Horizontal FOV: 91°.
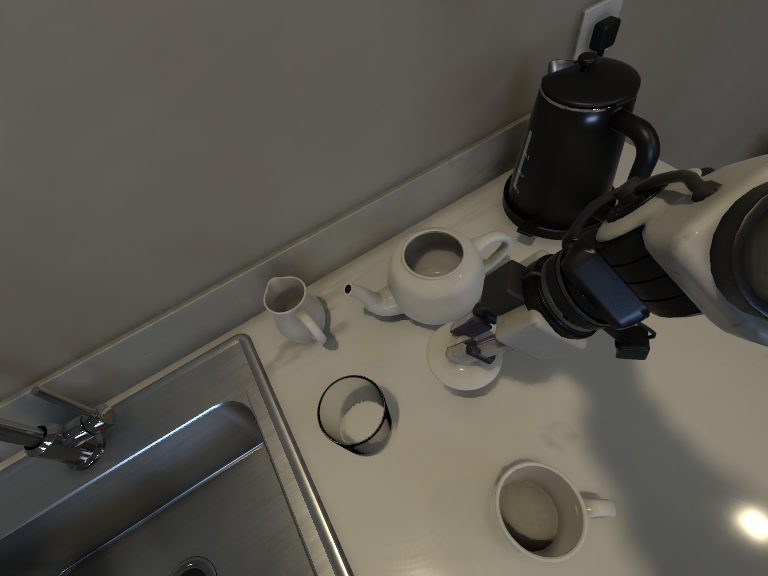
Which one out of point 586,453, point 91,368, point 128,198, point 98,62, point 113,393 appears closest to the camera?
point 98,62

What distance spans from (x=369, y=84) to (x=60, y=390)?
59.1cm

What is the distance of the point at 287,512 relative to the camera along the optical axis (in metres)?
0.613

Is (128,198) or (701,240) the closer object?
(701,240)

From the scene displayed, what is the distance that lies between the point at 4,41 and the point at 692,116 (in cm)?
137.3

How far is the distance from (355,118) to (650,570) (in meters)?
0.603

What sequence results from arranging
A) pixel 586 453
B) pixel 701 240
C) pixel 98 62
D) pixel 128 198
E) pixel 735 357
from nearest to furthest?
pixel 701 240
pixel 98 62
pixel 128 198
pixel 586 453
pixel 735 357

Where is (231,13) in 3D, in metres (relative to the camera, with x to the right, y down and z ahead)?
(-0.142, -0.255, 0.348)

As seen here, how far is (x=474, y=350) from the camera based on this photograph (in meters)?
0.355

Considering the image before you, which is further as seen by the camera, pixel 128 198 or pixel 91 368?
pixel 91 368

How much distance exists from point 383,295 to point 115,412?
0.446 metres

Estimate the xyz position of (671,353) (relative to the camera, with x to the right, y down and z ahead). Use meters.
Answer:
(0.378, 0.086, 0.493)

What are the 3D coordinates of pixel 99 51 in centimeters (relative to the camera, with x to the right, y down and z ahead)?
(-24.2, -20.2, 31.9)

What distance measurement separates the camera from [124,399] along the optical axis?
0.579 m

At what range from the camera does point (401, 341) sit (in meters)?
0.563

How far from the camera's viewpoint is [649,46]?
2.332 ft

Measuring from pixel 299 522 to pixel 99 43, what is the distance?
524 mm

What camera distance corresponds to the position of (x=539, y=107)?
513 millimetres

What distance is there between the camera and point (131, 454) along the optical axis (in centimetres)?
52.9

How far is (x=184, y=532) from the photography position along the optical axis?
24.43 inches

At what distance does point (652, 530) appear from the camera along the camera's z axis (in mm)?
396

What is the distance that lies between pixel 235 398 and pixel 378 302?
0.256 meters
